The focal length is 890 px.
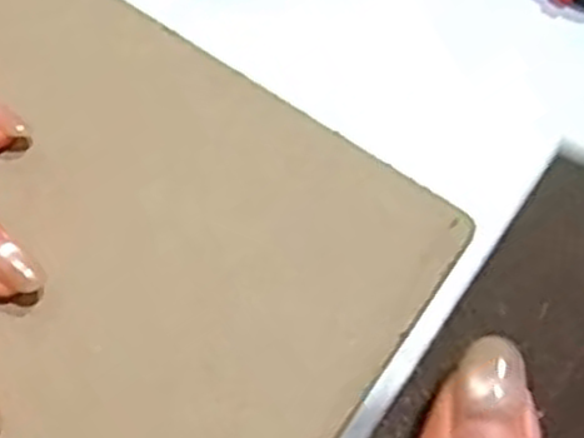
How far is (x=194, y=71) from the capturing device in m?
0.226

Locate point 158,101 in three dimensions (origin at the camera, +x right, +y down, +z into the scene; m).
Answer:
(-0.034, -0.029, 0.222)

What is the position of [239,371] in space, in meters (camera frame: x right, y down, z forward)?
(-0.012, 0.034, 0.199)

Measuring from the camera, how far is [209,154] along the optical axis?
0.218 metres

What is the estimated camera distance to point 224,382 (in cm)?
19.7

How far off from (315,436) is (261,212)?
54 mm

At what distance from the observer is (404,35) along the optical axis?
1.241ft

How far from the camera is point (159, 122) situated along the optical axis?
0.220m

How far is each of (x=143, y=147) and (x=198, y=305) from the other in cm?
4.3

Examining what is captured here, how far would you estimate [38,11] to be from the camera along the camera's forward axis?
8.96 inches

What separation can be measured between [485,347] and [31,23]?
139 mm

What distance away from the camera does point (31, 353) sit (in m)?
0.196

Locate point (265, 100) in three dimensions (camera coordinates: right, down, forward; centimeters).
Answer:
(-0.7, -3.0, 22.5)

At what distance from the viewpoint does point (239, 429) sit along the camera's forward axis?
0.193 meters

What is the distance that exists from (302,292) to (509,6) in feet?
0.740

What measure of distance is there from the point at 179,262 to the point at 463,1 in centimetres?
22.4

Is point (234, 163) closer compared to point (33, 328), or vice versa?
point (33, 328)

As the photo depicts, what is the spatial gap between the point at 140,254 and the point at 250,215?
0.028 metres

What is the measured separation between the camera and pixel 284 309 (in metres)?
0.205

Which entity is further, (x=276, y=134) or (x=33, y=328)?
(x=276, y=134)
